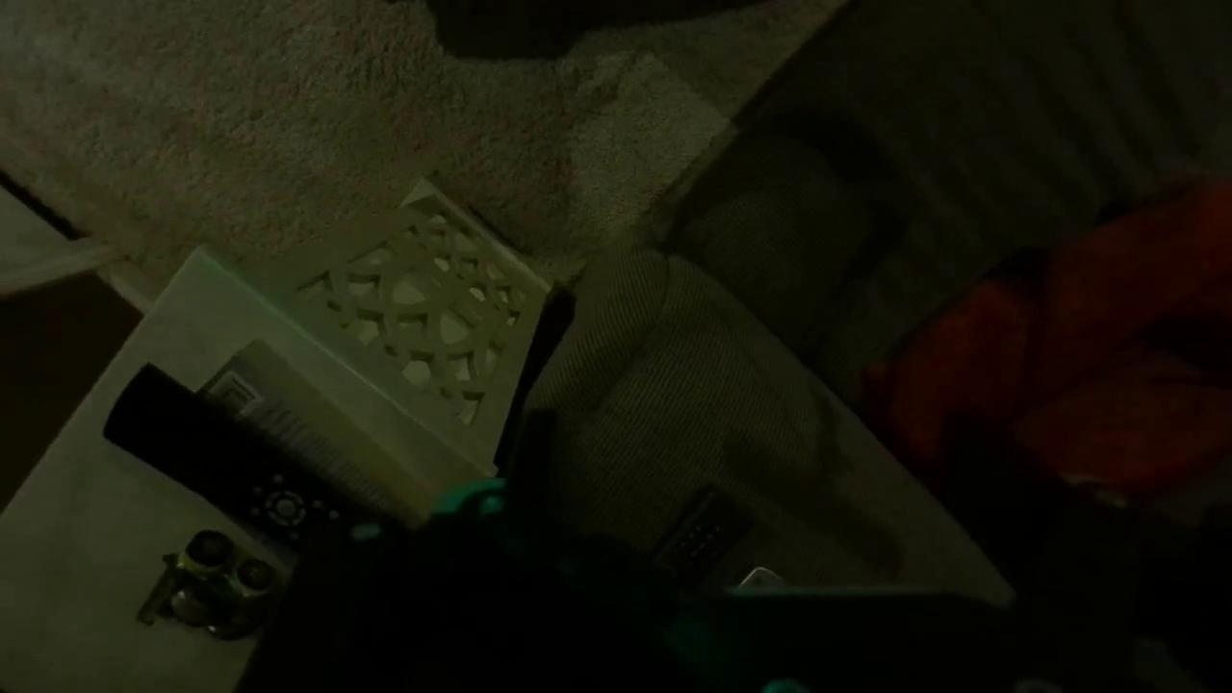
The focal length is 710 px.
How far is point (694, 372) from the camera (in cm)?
66.2
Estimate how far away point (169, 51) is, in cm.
113.4
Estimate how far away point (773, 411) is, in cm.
68.3
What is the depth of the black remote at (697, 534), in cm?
61.5
